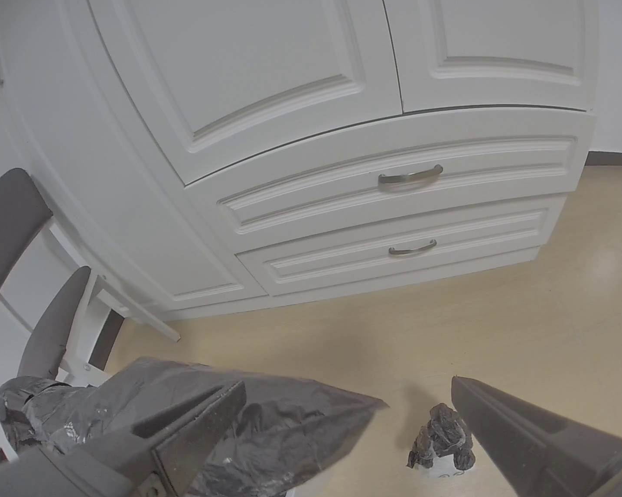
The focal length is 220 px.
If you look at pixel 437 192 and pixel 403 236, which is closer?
pixel 437 192

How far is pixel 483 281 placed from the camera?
501 millimetres

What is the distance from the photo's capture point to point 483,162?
0.994 ft

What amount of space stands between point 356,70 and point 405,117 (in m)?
0.097

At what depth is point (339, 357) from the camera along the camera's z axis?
0.512 meters

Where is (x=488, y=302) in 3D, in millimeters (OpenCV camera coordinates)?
(456, 132, 457)

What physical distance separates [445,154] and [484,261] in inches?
13.91

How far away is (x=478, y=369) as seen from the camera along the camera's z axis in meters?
0.363

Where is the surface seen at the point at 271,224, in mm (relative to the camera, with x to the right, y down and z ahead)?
(-79, -49, 449)

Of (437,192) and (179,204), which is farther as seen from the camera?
(179,204)

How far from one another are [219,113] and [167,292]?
1.954ft

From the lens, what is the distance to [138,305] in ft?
2.098

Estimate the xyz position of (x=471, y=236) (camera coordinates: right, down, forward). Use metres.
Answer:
(0.359, -0.034, 0.428)

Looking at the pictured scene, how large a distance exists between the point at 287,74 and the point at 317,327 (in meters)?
0.564

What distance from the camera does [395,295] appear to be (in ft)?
1.904

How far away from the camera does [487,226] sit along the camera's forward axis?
0.402 meters

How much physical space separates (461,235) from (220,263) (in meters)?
0.578

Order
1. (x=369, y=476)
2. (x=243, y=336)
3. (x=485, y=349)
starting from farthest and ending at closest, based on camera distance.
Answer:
(x=243, y=336) → (x=485, y=349) → (x=369, y=476)

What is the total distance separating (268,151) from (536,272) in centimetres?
74.9

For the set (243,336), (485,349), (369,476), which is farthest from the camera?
(243,336)

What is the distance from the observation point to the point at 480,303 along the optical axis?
46.5 centimetres

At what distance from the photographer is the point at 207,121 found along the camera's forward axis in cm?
32.3

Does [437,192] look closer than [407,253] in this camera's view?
Yes
